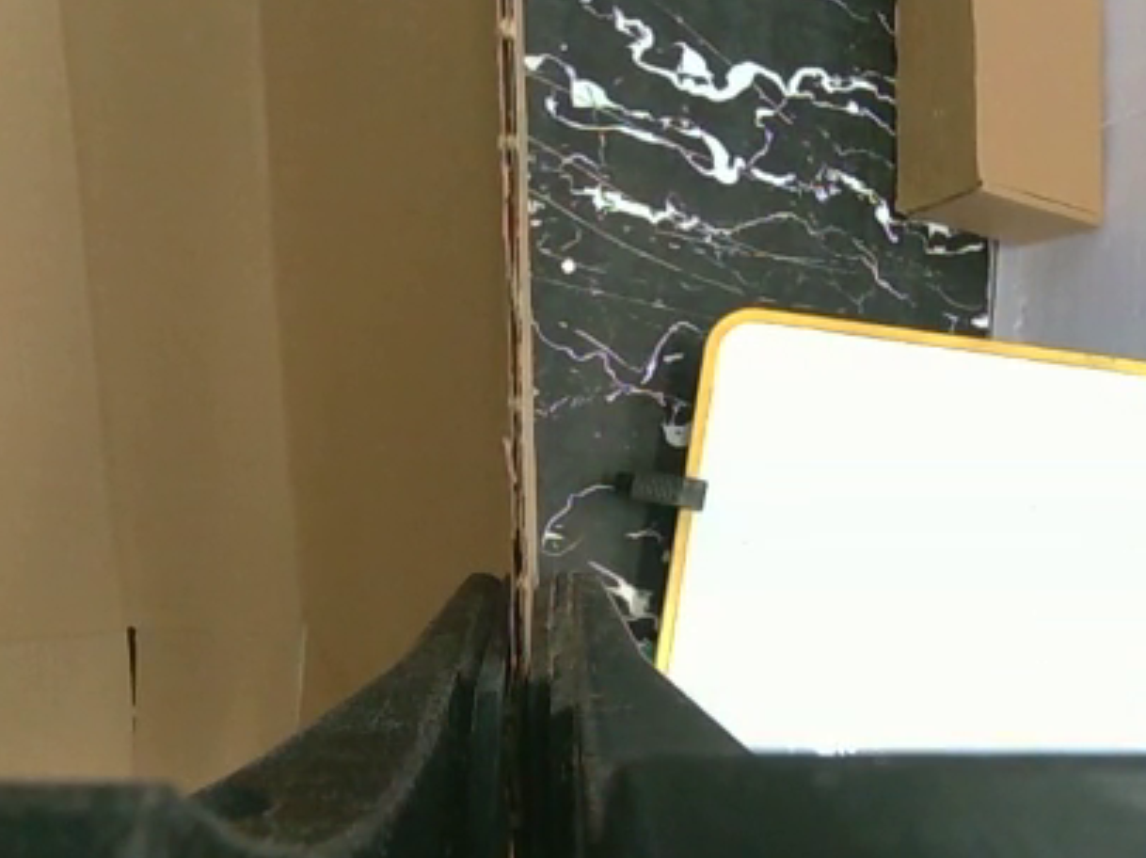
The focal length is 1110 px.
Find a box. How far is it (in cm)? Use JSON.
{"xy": [1000, 1], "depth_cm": 55.4}
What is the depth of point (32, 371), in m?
0.32
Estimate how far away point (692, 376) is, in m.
0.51
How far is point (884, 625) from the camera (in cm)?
45.9
